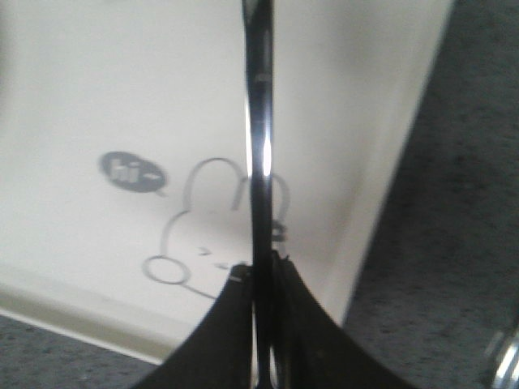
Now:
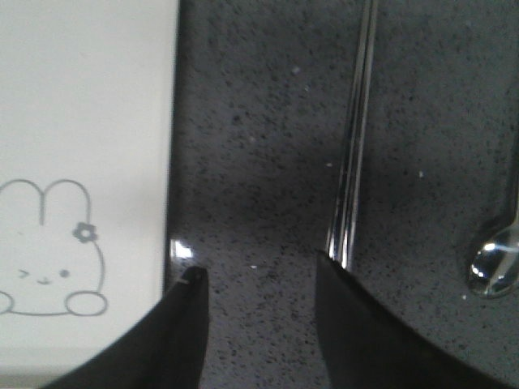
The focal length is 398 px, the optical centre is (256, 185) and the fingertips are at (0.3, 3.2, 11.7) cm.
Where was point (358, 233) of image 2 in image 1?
out of view
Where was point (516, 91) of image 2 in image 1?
out of view
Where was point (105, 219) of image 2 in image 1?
[297, 223]
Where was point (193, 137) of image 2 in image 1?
[409, 166]
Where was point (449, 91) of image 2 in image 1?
out of view
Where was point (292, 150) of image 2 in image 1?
[509, 211]
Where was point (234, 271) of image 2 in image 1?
[407, 317]
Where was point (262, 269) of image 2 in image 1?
[436, 324]
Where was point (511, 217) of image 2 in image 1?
out of view
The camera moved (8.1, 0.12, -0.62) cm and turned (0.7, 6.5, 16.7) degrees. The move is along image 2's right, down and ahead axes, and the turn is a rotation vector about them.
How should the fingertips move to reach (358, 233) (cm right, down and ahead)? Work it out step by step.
Same point in image 1: out of view, so can't triangulate
Depth by eye ≈ 22.4 cm
Right of the camera = (x − centre x) × depth ÷ focal length = (358 − 256) × 22.4 ÷ 398 = 5.7 cm
Down from the camera = (y − centre y) × depth ÷ focal length = (233 − 185) × 22.4 ÷ 398 = 2.7 cm
From the fingertips = (right, down, depth) − fingertips = (5.7, 2.7, 22.4) − (0.3, 3.2, 11.7) = (5.4, -0.5, 10.7) cm
Between the fingers? no
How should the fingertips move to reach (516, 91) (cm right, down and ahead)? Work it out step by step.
Same point in image 1: out of view, so can't triangulate
Depth by eye ≈ 22.7 cm
Right of the camera = (x − centre x) × depth ÷ focal length = (516 − 256) × 22.7 ÷ 398 = 14.8 cm
Down from the camera = (y − centre y) × depth ÷ focal length = (91 − 185) × 22.7 ÷ 398 = -5.4 cm
From the fingertips = (right, down, depth) − fingertips = (14.8, -5.4, 22.7) − (0.3, 3.2, 11.7) = (14.5, -8.6, 11.0) cm
Between the fingers? no
